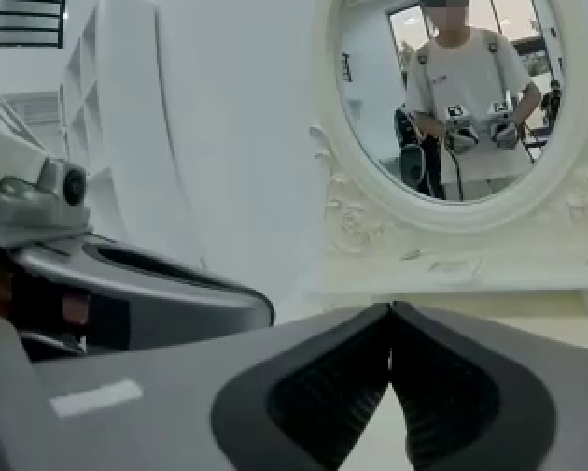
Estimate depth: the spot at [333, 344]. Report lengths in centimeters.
8.2
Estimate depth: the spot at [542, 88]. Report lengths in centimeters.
30.3
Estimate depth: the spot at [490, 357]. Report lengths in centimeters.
6.0
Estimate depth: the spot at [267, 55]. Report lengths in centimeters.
66.1
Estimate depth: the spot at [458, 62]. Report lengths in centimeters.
39.4
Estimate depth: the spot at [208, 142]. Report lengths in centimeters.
96.2
